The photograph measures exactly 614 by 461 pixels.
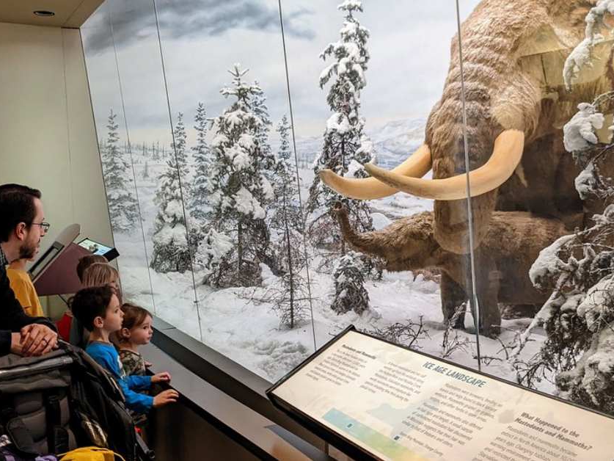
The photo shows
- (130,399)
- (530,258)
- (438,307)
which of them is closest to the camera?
(530,258)

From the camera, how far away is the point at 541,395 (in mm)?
1630

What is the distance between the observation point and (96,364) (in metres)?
2.49

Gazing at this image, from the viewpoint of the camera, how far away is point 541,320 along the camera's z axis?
196 centimetres

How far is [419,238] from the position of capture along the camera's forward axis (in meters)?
2.39

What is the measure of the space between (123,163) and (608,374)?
4198 millimetres

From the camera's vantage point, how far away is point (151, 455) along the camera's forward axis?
2.63 metres

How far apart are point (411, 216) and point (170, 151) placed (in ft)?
7.38

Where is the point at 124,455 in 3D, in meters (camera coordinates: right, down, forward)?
(-0.66, 0.81, 2.50)

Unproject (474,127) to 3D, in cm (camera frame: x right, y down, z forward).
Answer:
(50, -31, 212)

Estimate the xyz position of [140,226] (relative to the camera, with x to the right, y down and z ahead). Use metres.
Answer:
(-1.23, -0.03, 5.15)

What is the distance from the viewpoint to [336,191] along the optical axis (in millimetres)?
2804

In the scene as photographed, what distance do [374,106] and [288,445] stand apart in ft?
4.11

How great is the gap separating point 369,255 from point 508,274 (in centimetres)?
70

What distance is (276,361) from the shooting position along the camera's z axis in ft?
10.9

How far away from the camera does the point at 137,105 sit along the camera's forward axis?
4.79 m

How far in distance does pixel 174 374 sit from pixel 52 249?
1.71m

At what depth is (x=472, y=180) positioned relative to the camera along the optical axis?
7.01ft

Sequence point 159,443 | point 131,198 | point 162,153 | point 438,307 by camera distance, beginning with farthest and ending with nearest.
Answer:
1. point 131,198
2. point 162,153
3. point 159,443
4. point 438,307

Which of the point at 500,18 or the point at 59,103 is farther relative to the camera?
the point at 59,103

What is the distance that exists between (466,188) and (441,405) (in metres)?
0.70

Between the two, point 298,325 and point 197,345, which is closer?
point 298,325

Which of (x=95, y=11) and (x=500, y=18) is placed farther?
(x=95, y=11)
